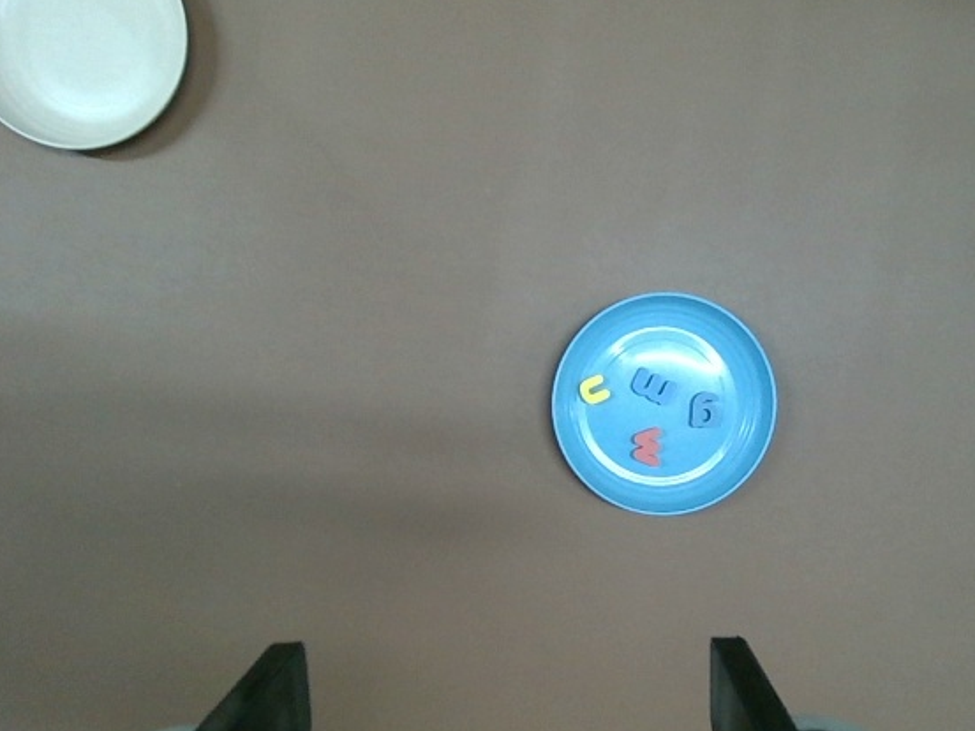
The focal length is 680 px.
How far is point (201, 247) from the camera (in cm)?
61.7
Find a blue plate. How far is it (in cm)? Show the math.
Position in the image: (663, 390)
Opposite edges: (552, 403), (776, 403)
Size in pixels = 776 − 552 = 224 px
True size ≈ 19.7 cm
Distance from the camera = focal length × true size / size in pixels = 680 × 19.7 / 224 = 59.8 cm
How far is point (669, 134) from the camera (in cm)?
60.5
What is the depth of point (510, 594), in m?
0.639
